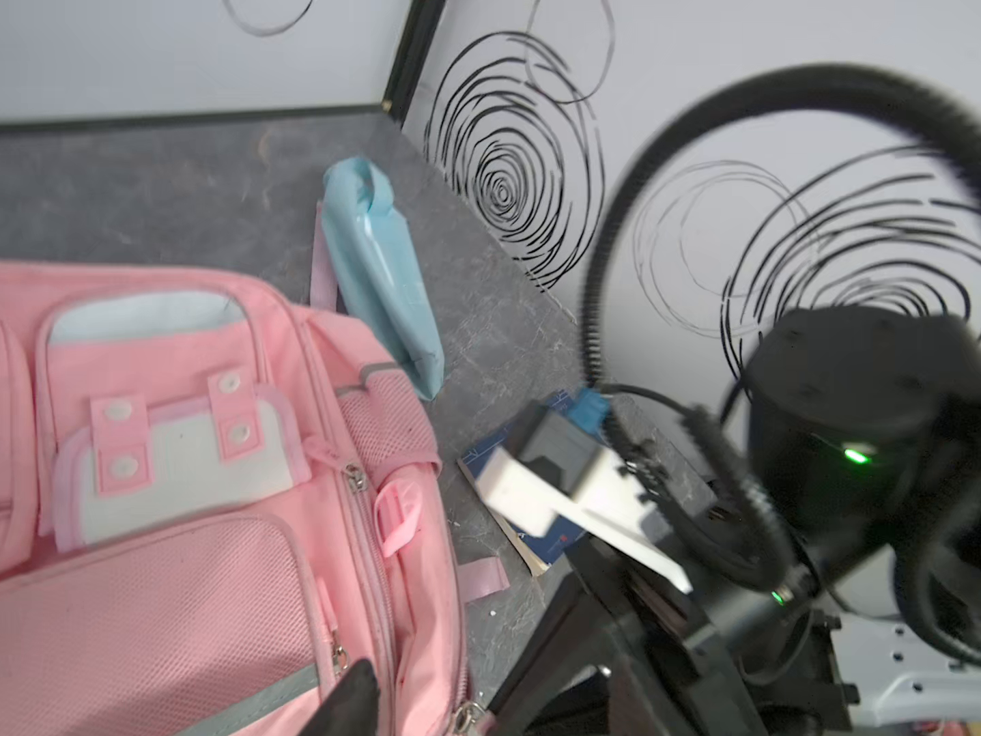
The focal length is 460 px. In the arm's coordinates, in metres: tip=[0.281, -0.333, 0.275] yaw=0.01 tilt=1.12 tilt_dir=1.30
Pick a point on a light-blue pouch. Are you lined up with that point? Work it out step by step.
Light-blue pouch: pixel (379, 270)
Going straight down, the gripper lands at: (278, 721)
Offset right in the picture ≈ 0.004 m
Offset up in the picture ≈ 0.346 m
Picture right, in the arm's axes = (cos(yaw), sin(yaw)) = (cos(0.01), sin(0.01)) = (1.000, 0.010)
Picture up, in the arm's axes = (-sin(yaw), cos(yaw)) = (-0.010, 1.000)
Move = offset right * picture right + offset up * picture up = 0.004 * (1.000, 0.010) + 0.346 * (-0.010, 1.000) = (0.001, 0.346) m
New position = tip + move = (0.281, -0.333) + (0.001, 0.346) = (0.282, 0.013) m
Length of the move = sqrt(0.001^2 + 0.346^2) = 0.346 m
Lined up (within 0.02 m)? 0.346 >= 0.02, so no
